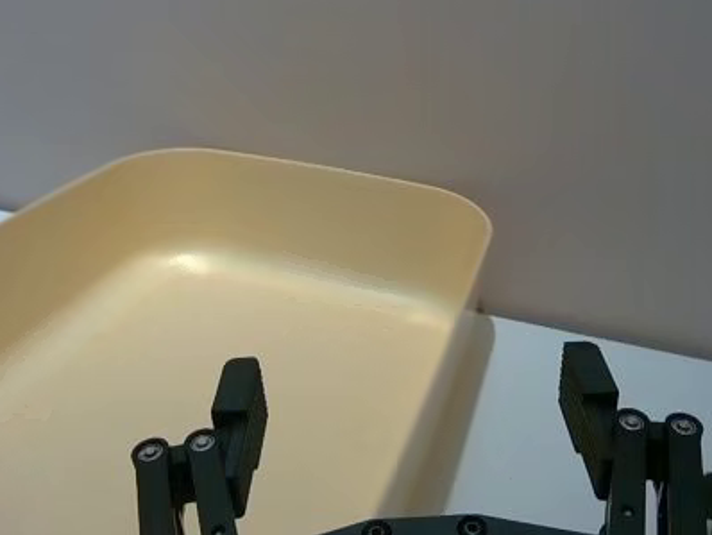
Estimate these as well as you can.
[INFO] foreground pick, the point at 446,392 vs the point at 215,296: the point at 446,392
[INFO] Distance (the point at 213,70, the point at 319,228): 0.117 m
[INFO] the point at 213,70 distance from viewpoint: 0.429 m
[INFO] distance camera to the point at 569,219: 0.398 m
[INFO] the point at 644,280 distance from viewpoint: 0.401 m
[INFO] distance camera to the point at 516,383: 0.390 m
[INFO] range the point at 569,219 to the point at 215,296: 0.224 m
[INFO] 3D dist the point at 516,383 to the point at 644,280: 0.098 m
